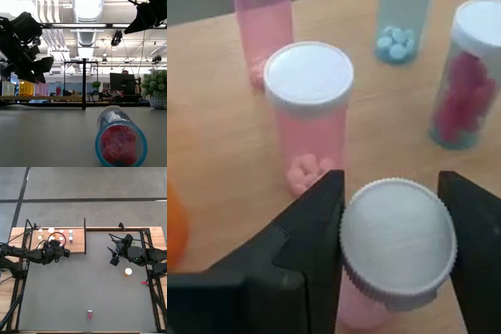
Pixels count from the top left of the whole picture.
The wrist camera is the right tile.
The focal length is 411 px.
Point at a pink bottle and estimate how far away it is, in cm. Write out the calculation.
Pixel: (384, 260)
Opposite edges: (397, 311), (399, 178)
Size in the image = √((399 − 397)² + (311 − 178)²) = 133 px
True size ≈ 2.8 cm
Depth = focal length × true size / size in the image = 411 × 2.8 / 133 = 8.7 cm
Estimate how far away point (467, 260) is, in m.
0.085
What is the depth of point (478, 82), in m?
0.147
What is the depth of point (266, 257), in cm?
6.2
